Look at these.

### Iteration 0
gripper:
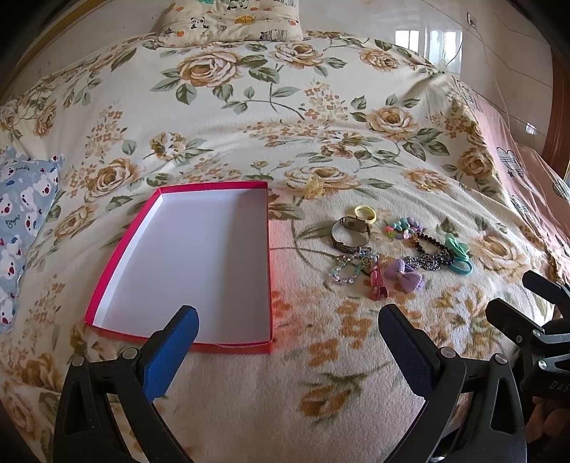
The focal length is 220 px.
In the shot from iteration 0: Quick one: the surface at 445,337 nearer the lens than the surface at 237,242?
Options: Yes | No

Yes


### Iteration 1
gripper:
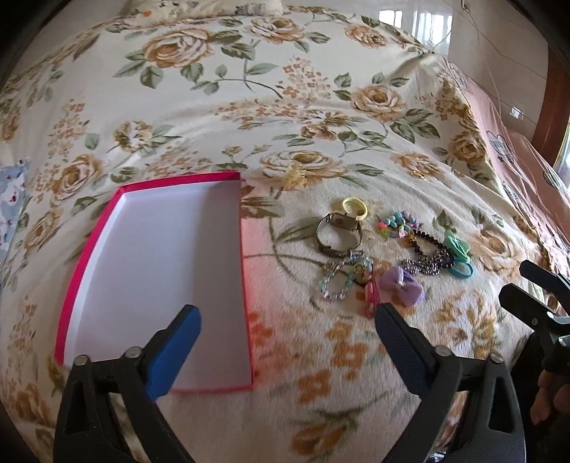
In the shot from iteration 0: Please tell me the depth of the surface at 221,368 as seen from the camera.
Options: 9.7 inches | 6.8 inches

6.8 inches


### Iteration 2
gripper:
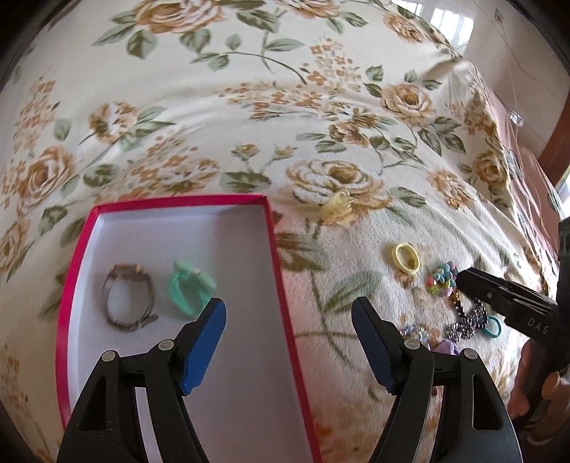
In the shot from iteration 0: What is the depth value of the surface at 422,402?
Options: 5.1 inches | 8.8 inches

5.1 inches


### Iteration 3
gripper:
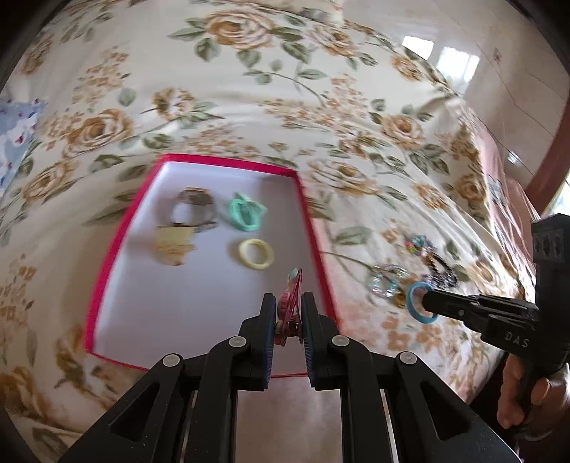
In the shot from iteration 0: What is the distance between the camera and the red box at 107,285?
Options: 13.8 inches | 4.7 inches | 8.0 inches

8.0 inches


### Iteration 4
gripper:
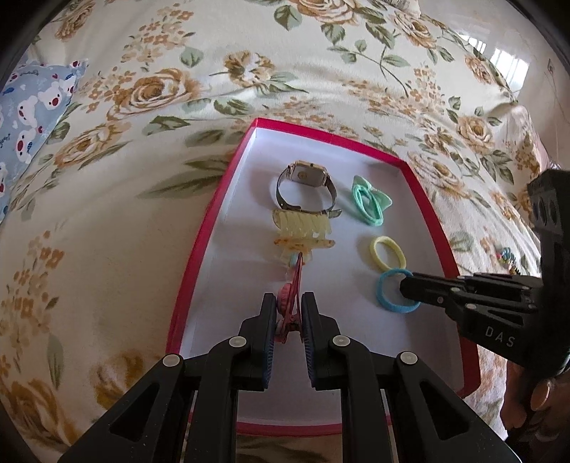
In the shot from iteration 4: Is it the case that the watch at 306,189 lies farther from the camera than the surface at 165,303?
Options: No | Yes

Yes

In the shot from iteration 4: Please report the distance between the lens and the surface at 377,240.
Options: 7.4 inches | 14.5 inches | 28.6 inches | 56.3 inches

7.4 inches

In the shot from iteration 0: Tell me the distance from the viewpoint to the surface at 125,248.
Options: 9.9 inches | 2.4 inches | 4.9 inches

9.9 inches

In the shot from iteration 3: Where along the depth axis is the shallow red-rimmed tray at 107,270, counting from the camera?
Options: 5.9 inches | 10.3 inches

5.9 inches

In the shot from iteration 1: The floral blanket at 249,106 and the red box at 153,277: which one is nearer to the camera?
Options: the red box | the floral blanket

the red box

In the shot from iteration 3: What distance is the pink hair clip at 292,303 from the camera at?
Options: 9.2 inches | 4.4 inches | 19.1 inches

4.4 inches

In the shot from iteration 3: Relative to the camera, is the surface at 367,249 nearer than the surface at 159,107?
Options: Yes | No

Yes

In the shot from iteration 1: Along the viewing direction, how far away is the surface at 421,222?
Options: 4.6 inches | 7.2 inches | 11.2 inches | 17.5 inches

11.2 inches

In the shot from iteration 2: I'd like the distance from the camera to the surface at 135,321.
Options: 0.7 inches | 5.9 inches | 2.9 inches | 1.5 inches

5.9 inches

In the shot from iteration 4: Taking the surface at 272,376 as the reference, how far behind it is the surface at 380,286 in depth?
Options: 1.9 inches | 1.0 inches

1.9 inches

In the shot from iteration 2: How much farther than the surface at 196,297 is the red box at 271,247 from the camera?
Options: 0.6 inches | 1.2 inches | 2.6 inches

1.2 inches

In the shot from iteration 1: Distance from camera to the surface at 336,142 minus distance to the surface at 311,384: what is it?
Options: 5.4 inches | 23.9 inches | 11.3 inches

11.3 inches

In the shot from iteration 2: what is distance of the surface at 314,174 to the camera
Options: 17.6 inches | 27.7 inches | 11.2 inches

11.2 inches

